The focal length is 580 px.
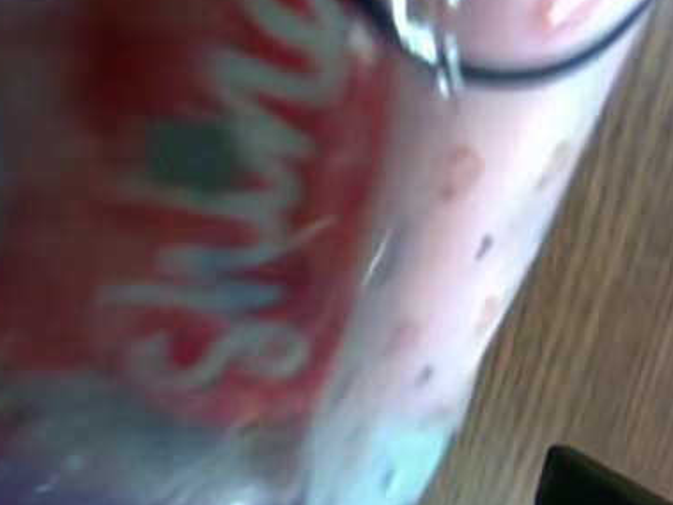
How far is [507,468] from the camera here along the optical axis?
13.4cm

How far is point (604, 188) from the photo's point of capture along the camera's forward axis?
0.352 ft

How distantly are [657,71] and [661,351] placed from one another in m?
0.055

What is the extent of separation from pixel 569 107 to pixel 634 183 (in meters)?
0.019

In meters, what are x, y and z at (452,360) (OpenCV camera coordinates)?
(0.023, 0.022, 0.119)

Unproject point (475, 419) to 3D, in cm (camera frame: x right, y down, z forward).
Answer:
(2.9, 3.6, 12.7)

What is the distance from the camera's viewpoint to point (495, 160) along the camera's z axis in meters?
0.101

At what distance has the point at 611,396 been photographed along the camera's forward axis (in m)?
0.127

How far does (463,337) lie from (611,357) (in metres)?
0.030

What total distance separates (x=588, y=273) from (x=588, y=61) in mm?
39

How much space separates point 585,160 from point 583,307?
2.9 centimetres

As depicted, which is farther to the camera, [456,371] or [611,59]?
[456,371]

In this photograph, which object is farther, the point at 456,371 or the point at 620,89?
the point at 456,371

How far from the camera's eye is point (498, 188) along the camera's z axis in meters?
0.104

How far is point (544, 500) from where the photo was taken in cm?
9.8

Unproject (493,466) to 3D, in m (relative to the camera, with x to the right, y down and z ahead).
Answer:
(0.035, 0.048, 0.134)

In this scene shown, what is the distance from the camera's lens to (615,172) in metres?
0.106

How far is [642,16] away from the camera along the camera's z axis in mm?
96

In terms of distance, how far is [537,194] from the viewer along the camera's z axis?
4.20 inches

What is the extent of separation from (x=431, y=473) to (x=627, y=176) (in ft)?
0.244

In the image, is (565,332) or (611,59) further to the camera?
(565,332)
